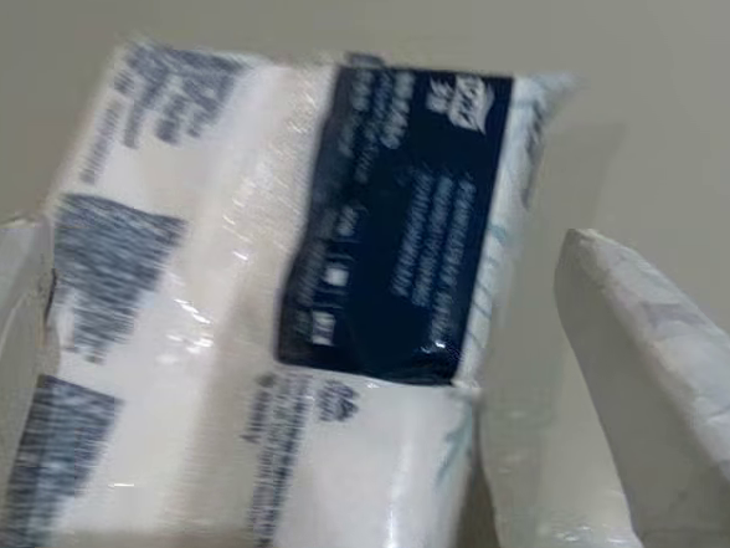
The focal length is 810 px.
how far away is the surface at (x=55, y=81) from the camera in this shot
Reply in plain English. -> 238 millimetres from the camera.
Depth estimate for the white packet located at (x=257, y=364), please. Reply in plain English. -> Looks like 159 millimetres.
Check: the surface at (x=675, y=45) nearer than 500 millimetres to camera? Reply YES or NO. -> YES
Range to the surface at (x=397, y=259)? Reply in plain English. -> 158 millimetres.
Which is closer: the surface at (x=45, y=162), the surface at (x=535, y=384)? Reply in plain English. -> The nearer one is the surface at (x=535, y=384).
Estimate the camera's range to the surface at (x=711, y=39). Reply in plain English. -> Maybe 239 millimetres.
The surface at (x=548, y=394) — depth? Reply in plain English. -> The surface at (x=548, y=394) sits about 190 millimetres away.
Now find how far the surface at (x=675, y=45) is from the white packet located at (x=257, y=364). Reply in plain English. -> It comes to 155 millimetres.
